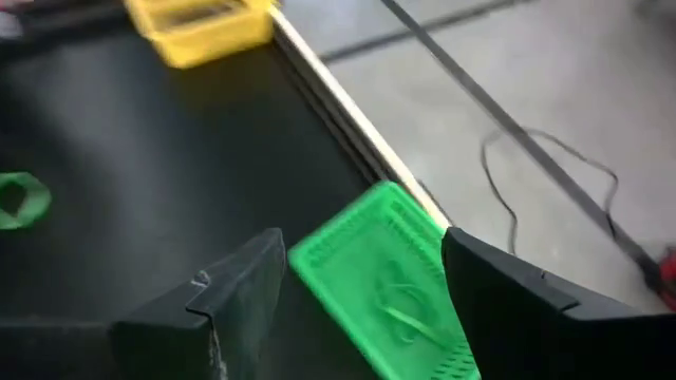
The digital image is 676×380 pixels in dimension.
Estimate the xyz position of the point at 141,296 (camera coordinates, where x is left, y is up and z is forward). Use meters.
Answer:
(0.183, -0.098, 0.316)

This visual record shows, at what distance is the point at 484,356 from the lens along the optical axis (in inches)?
3.21

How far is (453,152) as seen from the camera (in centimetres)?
138.4

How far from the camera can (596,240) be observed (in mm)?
1228

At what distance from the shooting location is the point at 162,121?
1.392 ft

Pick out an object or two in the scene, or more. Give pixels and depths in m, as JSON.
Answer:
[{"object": "green basket", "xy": [391, 285], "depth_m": 0.324}]

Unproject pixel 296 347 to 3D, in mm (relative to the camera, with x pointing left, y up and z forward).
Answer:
(37, -140, 305)

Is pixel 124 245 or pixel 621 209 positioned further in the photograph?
pixel 621 209

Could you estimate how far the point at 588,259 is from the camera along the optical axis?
1.185 meters

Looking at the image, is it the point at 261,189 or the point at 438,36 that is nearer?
the point at 261,189

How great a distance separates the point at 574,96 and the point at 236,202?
6.020 ft

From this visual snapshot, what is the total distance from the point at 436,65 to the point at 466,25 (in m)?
0.408

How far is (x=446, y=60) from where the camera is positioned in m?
1.690

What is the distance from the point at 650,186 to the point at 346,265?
1.656 metres

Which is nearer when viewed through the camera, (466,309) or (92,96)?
(466,309)

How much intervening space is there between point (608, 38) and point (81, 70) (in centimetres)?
245.0

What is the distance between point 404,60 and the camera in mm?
1660

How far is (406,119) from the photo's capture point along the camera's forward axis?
4.785 ft
